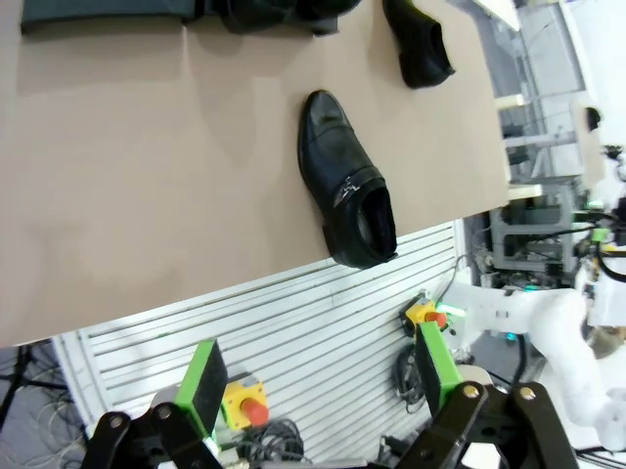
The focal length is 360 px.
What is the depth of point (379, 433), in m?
0.836
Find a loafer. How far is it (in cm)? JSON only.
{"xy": [420, 44], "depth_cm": 59.5}
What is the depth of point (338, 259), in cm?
52.6
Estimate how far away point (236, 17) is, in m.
0.338
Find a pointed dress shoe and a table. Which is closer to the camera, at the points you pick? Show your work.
Pointed dress shoe: pixel (347, 180), depth ≈ 48.1 cm
Table: pixel (148, 195), depth ≈ 38.8 cm
Comparison: 38.8 < 48.1
Answer: table
